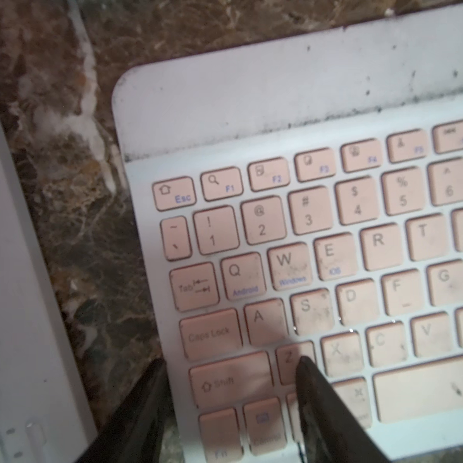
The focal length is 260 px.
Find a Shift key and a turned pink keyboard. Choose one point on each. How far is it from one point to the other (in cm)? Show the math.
Shift key: at (232, 379), depth ≈ 8.9 cm
Turned pink keyboard: at (405, 255), depth ≈ 8.9 cm
Offset in the image plane ≈ 7.1 cm
Depth offset = 8.9 − 8.9 = 0.0 cm
Total distance = √(offset in the image plane² + depth offset²) = √(7.1² + 0.0²) = 7.1 cm
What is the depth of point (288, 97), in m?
0.089
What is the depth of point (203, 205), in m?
0.087
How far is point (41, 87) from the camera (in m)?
0.088
